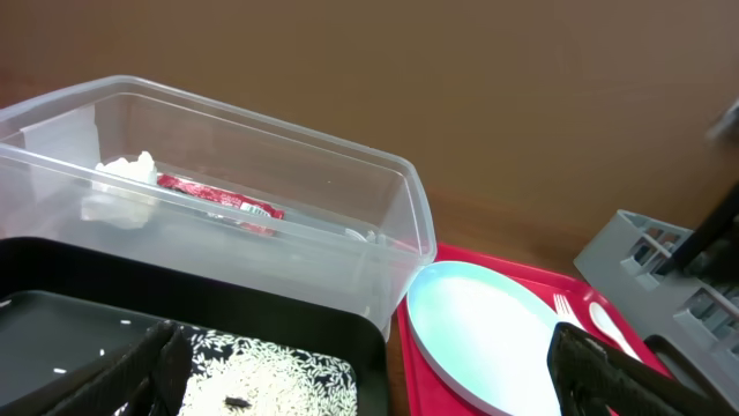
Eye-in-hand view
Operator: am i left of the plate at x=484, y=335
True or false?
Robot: True
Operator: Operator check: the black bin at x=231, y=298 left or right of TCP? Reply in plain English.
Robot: Relative to my fingers, the black bin at x=231, y=298 is on my left.
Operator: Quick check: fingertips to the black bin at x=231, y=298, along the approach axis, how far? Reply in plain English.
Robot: The approach-axis offset between the TCP and the black bin at x=231, y=298 is 14.1 centimetres.
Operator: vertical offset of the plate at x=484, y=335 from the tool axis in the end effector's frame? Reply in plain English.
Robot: The up/down offset of the plate at x=484, y=335 from the tool axis, in the tool frame, is 19.9 centimetres down.
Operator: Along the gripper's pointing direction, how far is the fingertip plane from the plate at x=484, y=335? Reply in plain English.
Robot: Moving straight along its axis, the tool tip reaches the level of the plate at x=484, y=335 after 20.2 centimetres.
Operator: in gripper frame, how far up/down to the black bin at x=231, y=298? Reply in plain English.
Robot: The TCP, moving up or down in the gripper frame to center on the black bin at x=231, y=298, needs to go 10.3 centimetres down.
